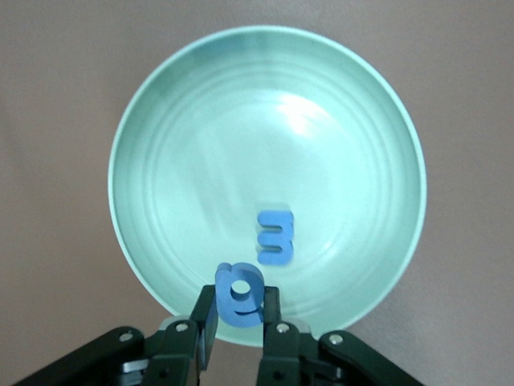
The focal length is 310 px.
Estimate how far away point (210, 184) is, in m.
0.220
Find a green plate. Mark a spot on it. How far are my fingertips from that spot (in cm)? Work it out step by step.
Where the fingertips would meet: pixel (239, 314), depth ≈ 16.4 cm
Green plate: pixel (261, 118), depth ≈ 21.0 cm
Forward = object depth − fingertip depth = 21.0 − 16.4 = 4.6 cm
Right of the fingertips ≈ 1.2 cm
Down from the fingertips ≈ -11.5 cm
Straight-line distance = √(forward² + right² + down²) = √(4.6² + 1.2² + (-11.5)²) = 12.4 cm
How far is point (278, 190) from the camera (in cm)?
21.4
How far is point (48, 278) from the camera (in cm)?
25.6
